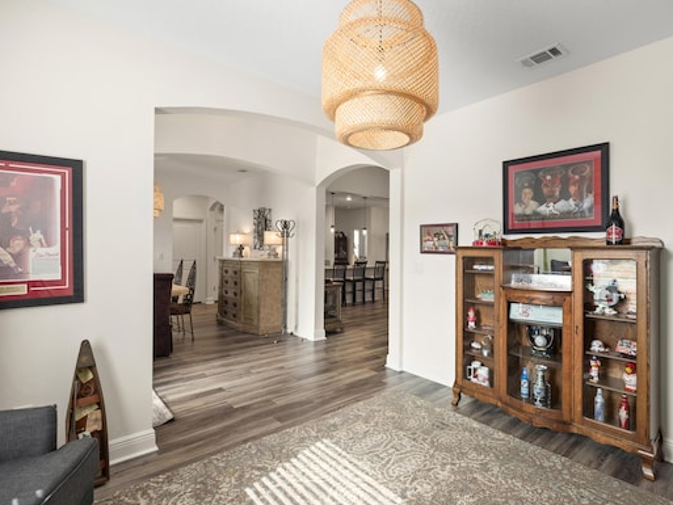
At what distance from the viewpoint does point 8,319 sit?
225 centimetres

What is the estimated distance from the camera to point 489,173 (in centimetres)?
346

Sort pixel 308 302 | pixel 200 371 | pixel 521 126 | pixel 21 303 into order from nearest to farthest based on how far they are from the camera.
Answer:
1. pixel 21 303
2. pixel 521 126
3. pixel 200 371
4. pixel 308 302

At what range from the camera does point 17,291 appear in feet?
7.46

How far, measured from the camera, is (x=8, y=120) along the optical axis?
2264 mm

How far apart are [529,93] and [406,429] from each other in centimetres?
308

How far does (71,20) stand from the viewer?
246 centimetres

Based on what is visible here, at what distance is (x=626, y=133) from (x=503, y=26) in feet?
4.07

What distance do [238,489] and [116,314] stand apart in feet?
4.56

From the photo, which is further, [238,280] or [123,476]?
[238,280]

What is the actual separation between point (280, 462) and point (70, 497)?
122 cm

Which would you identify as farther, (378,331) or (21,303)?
(378,331)

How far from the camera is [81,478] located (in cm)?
160

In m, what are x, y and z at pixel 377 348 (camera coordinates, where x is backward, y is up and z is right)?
(-5.25, -1.39, 0.61)

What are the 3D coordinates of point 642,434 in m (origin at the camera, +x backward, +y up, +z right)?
(-2.17, -1.16, 1.95)

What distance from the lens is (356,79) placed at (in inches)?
62.2

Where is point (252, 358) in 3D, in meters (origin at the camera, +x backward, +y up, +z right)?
(-4.79, -1.37, -1.06)

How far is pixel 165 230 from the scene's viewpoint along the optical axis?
8.04 m

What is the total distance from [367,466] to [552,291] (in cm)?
182

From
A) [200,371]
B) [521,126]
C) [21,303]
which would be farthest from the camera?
[200,371]

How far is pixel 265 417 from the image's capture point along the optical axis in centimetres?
311

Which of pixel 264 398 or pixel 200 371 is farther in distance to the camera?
pixel 200 371

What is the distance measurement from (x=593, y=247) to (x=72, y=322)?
11.4ft
